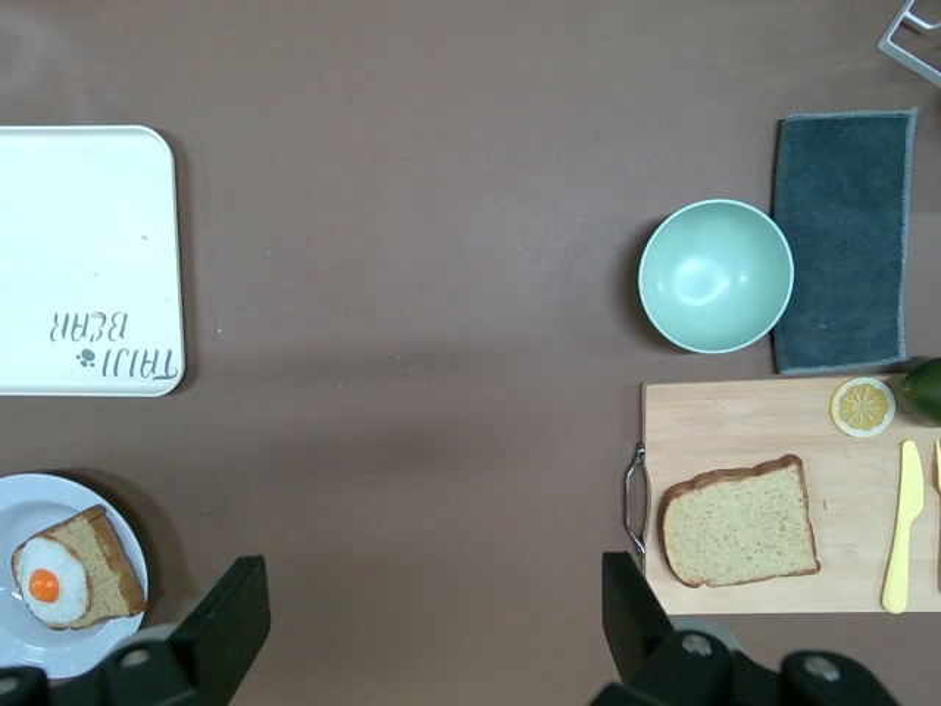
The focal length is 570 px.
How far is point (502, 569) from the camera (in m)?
0.583
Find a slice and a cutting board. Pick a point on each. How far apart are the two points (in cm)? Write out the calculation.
Slice: at (737, 528), depth ≈ 54.5 cm
Cutting board: at (700, 425), depth ≈ 54.8 cm
Difference in the image plane ≈ 10.5 cm
Depth difference = 54.8 - 54.5 = 0.3 cm
Straight-line distance = √(difference in the image plane² + depth difference²) = √(10.5² + 0.3²) = 10.5 cm
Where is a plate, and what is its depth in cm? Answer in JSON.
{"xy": [37, 500], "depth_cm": 57.0}
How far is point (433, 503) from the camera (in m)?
0.579
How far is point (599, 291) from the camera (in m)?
0.549
